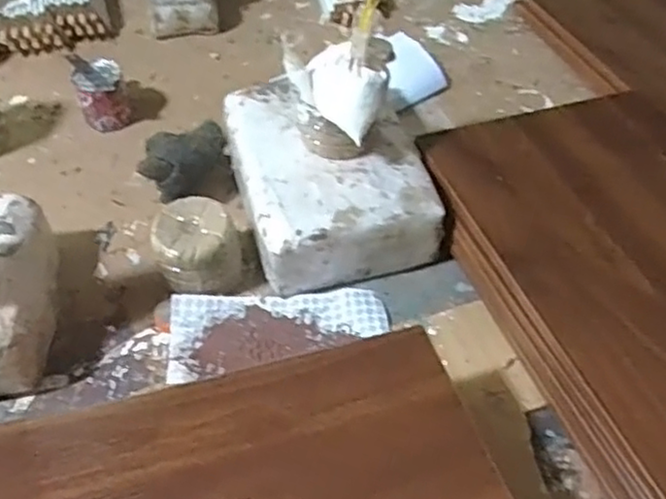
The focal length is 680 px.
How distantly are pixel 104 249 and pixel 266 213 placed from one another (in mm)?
225

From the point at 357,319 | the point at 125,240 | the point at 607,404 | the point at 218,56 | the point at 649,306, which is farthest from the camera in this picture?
the point at 218,56

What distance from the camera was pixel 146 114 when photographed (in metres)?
0.962

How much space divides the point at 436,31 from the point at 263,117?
0.449 m

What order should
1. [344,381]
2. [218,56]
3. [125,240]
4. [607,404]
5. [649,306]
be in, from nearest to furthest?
[344,381]
[607,404]
[649,306]
[125,240]
[218,56]

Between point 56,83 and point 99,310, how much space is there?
47.5 centimetres

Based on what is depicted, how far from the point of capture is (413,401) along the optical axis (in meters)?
0.522

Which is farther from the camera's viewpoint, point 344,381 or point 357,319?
point 357,319

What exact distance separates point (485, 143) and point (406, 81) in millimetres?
239

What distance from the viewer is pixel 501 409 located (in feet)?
2.226

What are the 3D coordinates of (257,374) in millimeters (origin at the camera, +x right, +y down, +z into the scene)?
(-61, 101, 550)

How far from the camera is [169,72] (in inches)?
41.70

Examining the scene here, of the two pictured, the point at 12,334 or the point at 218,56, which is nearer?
the point at 12,334

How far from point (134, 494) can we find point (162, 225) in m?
0.325

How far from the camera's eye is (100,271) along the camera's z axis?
2.603ft

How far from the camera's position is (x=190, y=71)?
106.1 centimetres

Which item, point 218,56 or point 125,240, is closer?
point 125,240

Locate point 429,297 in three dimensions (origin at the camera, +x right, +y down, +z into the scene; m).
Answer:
(0.111, 0.055, 0.782)

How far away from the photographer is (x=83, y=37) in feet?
3.492

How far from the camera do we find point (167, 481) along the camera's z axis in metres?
0.488

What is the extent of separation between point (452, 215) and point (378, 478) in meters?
0.359

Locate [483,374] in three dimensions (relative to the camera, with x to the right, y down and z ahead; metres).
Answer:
(0.156, 0.129, 0.703)

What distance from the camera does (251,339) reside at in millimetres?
730
